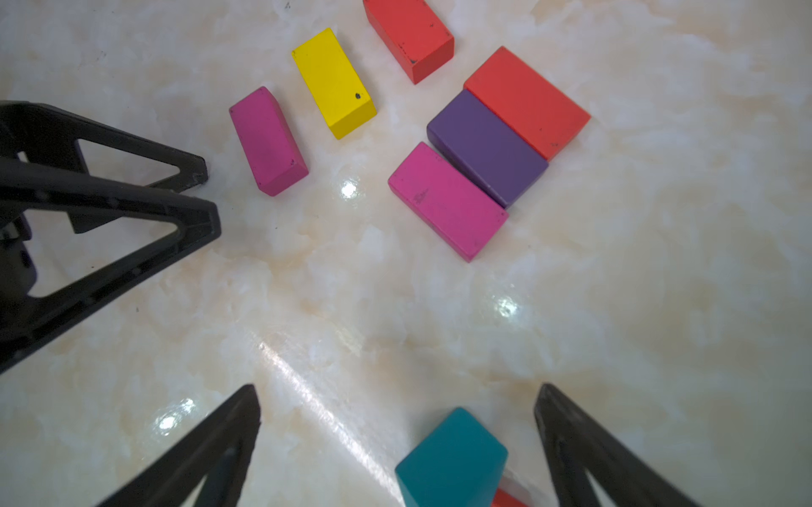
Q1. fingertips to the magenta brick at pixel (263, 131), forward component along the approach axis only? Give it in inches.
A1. 4.8 inches

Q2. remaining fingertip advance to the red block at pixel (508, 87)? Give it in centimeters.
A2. 10.7 centimeters

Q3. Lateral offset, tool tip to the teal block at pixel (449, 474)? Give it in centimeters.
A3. right: 2.1 centimeters

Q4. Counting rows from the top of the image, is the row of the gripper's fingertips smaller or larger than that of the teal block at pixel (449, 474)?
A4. smaller

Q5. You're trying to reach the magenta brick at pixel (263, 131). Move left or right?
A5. left

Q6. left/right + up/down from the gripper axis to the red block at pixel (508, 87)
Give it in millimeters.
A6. right: 58 millimeters, up: 90 millimeters

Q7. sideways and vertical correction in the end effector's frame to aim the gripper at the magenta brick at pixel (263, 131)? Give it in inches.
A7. left: 3.3 inches, up: 2.7 inches

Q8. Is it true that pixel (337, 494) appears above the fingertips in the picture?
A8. no

